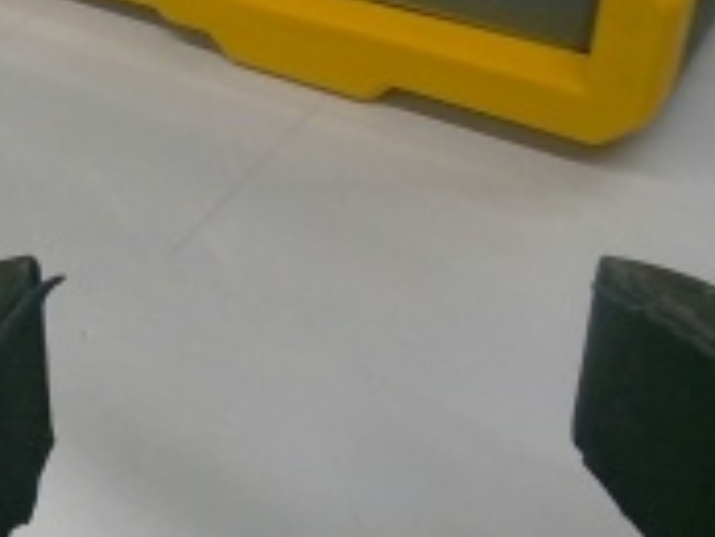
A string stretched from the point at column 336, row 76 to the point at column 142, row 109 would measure 6.0 centimetres.
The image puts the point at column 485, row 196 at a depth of 24.0 centimetres.
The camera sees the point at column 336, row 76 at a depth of 26.6 centimetres.
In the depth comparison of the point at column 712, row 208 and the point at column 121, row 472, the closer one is the point at column 121, row 472.
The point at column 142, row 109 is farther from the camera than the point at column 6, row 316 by 18.4 centimetres.
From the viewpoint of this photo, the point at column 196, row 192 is 24.3 centimetres away.
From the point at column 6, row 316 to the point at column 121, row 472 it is 10.2 centimetres.
